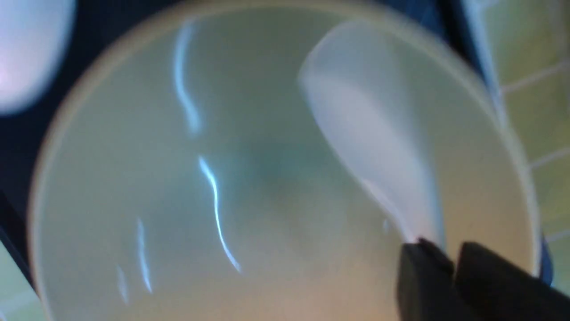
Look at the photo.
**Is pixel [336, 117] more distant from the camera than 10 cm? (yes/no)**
Yes

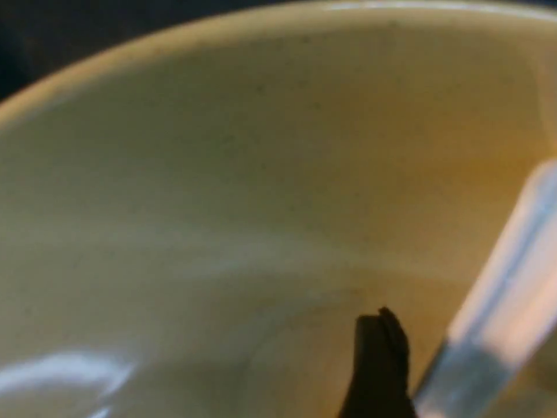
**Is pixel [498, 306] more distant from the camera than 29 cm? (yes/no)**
No

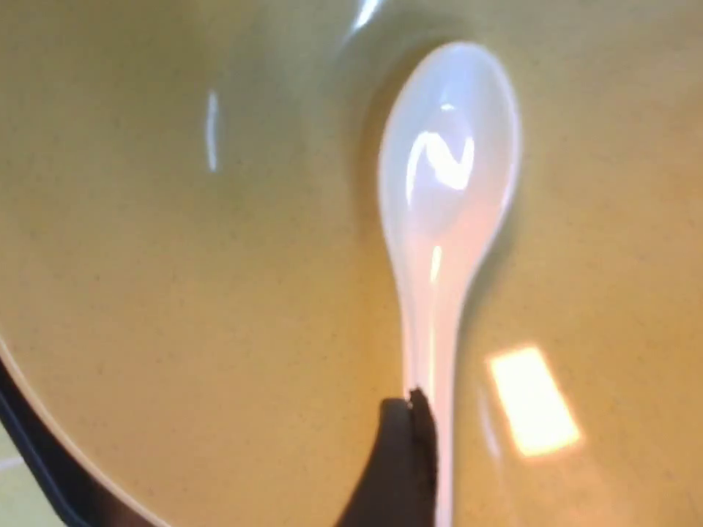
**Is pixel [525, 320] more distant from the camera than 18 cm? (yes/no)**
Yes

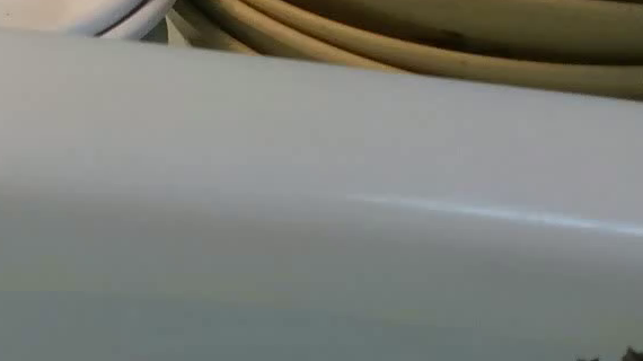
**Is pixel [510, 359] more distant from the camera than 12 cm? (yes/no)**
Yes

